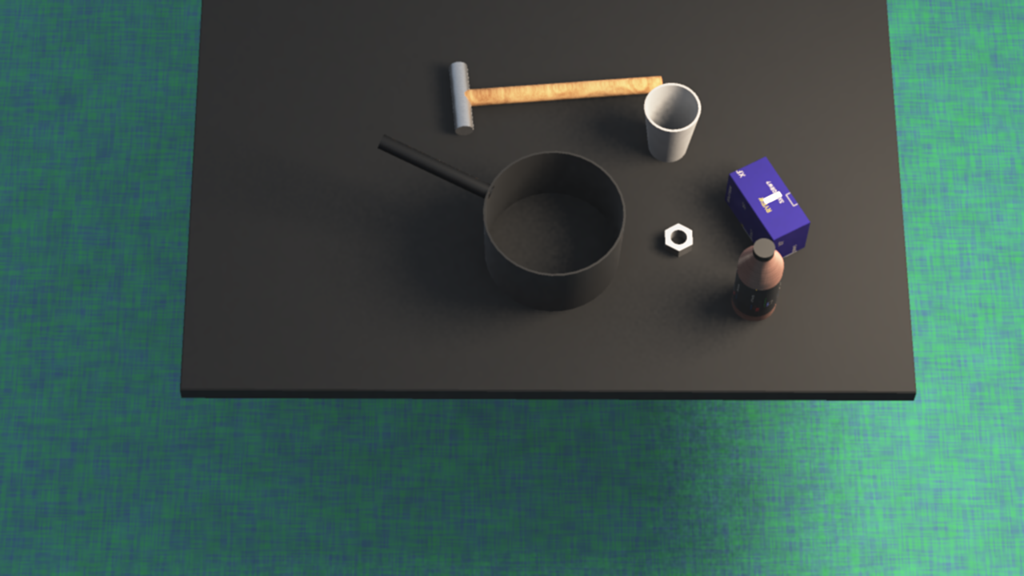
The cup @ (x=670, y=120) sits four hundred thirteen centimetres from the camera.
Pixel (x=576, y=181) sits four hundred six centimetres from the camera.
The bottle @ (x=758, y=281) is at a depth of three hundred ninety-one centimetres.
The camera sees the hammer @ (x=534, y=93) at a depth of four hundred fifteen centimetres.
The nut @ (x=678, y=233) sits four hundred six centimetres from the camera.
